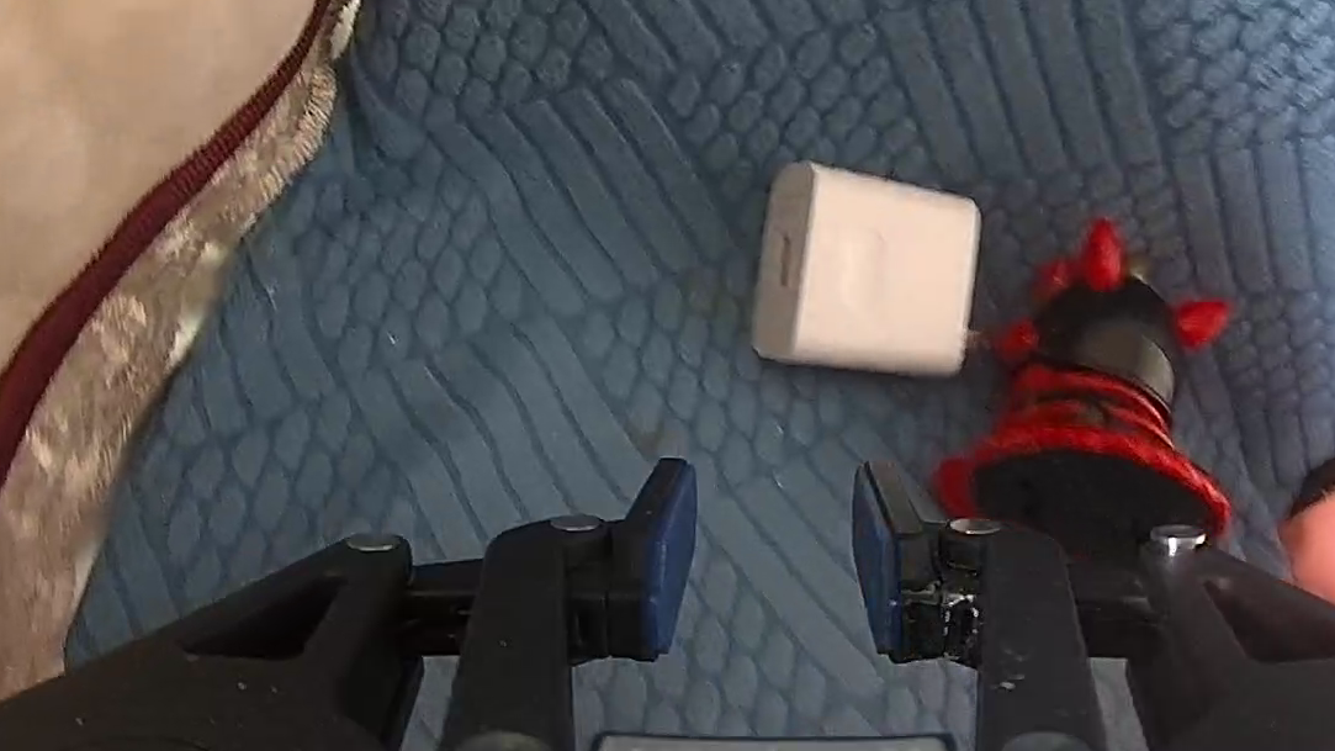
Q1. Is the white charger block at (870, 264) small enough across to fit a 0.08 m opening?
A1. Yes.

